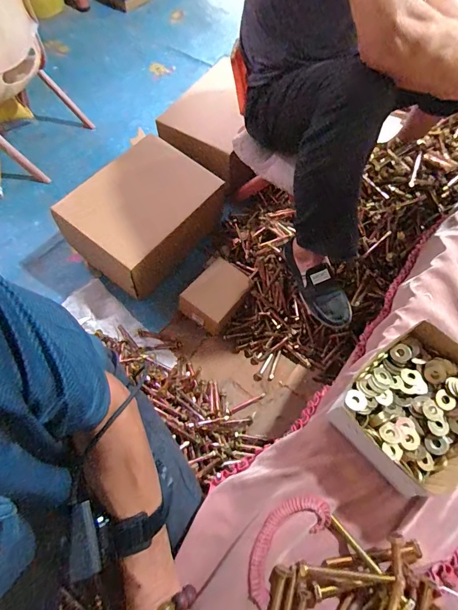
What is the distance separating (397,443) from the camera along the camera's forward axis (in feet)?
1.361

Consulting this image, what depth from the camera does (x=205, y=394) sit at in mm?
914

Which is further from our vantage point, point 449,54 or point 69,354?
point 449,54

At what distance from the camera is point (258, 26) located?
0.769 meters

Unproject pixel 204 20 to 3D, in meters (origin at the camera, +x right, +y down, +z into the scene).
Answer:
(-0.118, -1.390, 1.720)

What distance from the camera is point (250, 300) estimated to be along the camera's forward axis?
1.022m

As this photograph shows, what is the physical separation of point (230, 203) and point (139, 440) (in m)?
0.953

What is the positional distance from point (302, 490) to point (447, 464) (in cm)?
16.9

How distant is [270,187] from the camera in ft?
3.781

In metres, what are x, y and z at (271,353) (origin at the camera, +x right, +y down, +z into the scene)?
(0.119, 0.136, 0.985)

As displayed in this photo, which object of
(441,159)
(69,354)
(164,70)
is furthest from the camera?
(164,70)

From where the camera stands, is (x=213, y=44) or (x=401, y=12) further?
(x=213, y=44)

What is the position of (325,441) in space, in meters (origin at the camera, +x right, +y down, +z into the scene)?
(0.124, 0.176, 0.452)

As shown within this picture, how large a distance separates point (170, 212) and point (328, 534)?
2.613ft

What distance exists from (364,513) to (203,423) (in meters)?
0.483

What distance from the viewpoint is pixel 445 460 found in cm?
41.0

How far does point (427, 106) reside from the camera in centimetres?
101.4

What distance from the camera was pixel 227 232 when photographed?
1.212 metres

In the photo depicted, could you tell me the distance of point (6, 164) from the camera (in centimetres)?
120.8

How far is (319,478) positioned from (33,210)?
1229 mm

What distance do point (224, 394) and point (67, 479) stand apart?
0.594 m

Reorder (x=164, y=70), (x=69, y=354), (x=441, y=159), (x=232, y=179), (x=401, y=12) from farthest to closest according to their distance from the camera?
(x=164, y=70), (x=232, y=179), (x=441, y=159), (x=401, y=12), (x=69, y=354)

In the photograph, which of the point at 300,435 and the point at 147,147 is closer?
the point at 300,435
